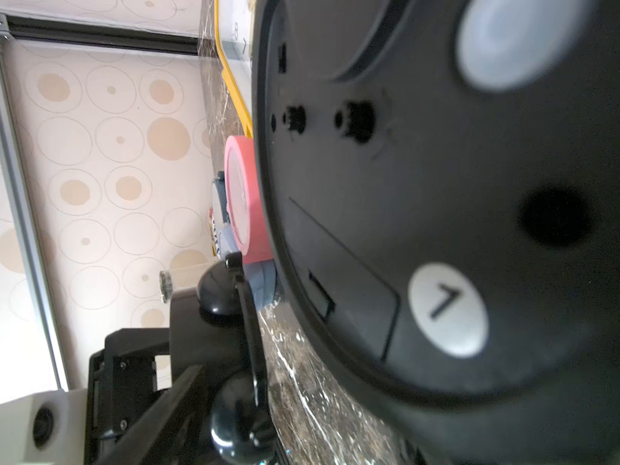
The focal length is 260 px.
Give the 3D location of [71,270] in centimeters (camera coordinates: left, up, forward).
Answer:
(58.3, -8.7, 59.9)

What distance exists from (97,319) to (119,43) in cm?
63.1

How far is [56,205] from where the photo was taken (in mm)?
576

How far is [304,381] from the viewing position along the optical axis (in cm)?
25.9

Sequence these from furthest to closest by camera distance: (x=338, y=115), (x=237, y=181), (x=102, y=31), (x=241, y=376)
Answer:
(x=102, y=31)
(x=237, y=181)
(x=241, y=376)
(x=338, y=115)

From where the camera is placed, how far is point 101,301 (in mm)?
633

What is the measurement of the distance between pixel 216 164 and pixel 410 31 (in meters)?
0.627

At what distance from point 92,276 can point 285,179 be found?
30.05 inches

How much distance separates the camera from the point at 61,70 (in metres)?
0.558

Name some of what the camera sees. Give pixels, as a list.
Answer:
- round sticker (447, 310)

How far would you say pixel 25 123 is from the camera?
538 millimetres

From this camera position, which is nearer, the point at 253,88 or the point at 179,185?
the point at 253,88

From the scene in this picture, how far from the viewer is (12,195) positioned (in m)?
0.522

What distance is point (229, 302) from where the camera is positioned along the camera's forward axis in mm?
133

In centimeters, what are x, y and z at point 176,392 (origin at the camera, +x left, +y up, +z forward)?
(3.9, -4.3, 7.3)

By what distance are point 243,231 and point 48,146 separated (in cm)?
63.4

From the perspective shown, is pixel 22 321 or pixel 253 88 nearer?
pixel 253 88

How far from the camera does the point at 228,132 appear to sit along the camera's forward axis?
0.425m
